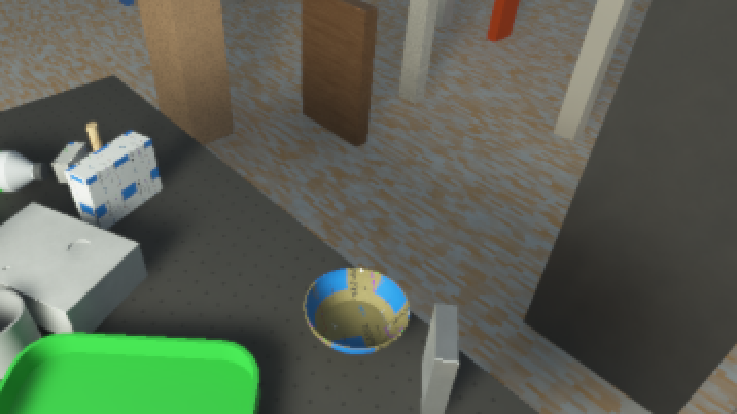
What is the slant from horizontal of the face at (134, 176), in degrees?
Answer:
90
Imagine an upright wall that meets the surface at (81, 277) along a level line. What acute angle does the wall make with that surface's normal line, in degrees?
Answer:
0
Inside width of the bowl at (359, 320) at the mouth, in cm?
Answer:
13.4
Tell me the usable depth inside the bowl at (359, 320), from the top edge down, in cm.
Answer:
3.9
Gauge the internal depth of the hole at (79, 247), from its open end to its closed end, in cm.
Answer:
0.4
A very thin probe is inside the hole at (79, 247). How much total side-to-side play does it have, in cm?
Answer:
3.1
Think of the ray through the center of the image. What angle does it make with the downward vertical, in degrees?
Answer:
50
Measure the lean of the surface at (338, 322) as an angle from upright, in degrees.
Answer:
90
